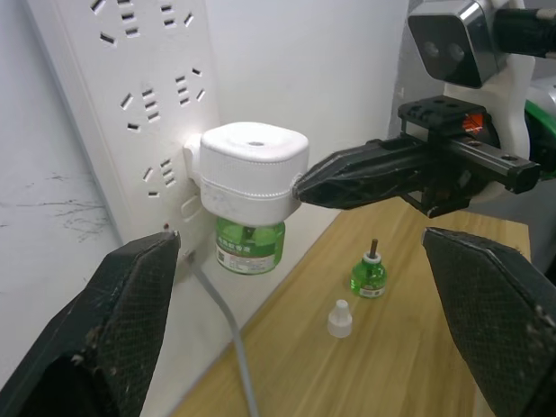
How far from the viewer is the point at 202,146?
0.18m

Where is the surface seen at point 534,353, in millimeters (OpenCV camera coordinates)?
(45, 25, 61)

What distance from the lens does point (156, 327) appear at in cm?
8.1

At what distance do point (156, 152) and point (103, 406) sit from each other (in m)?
0.16

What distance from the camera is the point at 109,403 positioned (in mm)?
61

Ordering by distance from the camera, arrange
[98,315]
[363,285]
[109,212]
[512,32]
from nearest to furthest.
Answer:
1. [98,315]
2. [512,32]
3. [109,212]
4. [363,285]

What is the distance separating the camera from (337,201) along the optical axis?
0.17 meters

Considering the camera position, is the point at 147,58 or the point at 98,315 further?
the point at 147,58

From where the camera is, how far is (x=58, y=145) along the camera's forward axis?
0.587 ft

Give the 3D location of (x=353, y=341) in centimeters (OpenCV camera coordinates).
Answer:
(8.6, 15.2, 40.3)

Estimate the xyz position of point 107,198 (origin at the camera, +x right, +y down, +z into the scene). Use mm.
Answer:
(-95, -5, 196)

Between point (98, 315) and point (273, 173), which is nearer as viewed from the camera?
point (98, 315)

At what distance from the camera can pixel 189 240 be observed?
245 mm

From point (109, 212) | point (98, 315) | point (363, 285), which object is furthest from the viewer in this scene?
point (363, 285)

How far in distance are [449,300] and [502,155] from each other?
10.6cm

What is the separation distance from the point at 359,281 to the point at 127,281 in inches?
16.07

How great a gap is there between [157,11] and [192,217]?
0.403ft

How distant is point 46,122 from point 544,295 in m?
0.20

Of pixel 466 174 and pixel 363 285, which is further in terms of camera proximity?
pixel 363 285

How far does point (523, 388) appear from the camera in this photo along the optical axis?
0.207ft

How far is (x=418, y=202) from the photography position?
195 mm

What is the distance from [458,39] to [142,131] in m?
0.16

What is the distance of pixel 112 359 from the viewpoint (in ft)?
0.20
